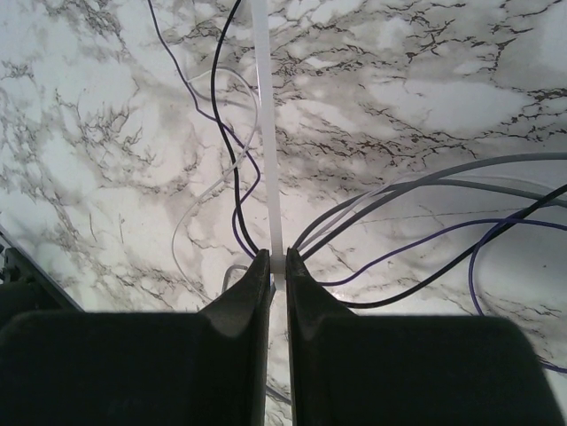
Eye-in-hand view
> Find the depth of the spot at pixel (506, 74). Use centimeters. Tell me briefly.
Estimated at 16cm.
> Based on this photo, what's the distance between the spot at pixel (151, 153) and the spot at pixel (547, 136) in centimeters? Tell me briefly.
Looks like 28cm.
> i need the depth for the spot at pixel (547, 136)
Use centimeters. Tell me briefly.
Looks like 15cm.
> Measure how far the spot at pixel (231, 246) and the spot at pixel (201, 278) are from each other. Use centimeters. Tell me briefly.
4cm
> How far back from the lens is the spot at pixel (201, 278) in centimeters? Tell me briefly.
Approximately 28cm.
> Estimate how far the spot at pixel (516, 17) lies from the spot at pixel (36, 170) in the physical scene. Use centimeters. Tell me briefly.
approx 51cm
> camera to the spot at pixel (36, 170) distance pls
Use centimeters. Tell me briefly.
Roughly 44cm from the viewpoint.
